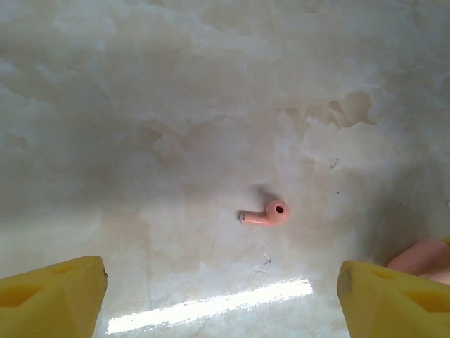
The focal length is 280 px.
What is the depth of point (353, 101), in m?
0.21
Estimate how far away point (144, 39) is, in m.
0.16
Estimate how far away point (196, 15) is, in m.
0.17
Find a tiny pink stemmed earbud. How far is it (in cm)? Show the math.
Position in the image: (269, 215)
Endpoints: (251, 223), (287, 207)
Span in the image = √((287 − 251)² + (223 − 207)²) = 39 px
Physical span ≈ 2.5 cm
Distance from the camera = focal length × physical span / span in the image = 280 × 2.5 / 39 = 17.9 cm
